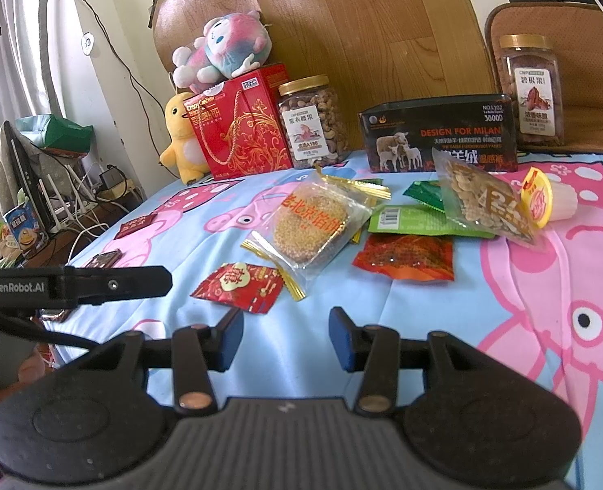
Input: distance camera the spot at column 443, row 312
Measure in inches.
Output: Looks like 6.8 inches.
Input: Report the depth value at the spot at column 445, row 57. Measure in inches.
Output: Maybe 17.0 inches.
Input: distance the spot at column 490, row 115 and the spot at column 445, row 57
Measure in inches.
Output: Around 9.8 inches, point to point.
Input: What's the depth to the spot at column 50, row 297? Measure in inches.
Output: Estimated at 4.2 inches.
